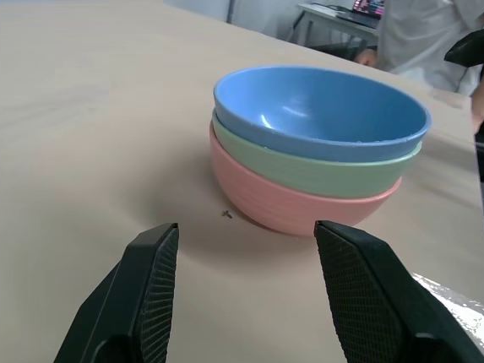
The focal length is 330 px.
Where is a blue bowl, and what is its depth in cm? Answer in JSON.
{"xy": [312, 113], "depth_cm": 27.5}
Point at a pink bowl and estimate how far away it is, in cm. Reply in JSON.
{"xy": [285, 210], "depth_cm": 19.2}
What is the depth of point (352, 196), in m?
0.181
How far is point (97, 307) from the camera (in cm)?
6.4
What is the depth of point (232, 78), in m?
0.234
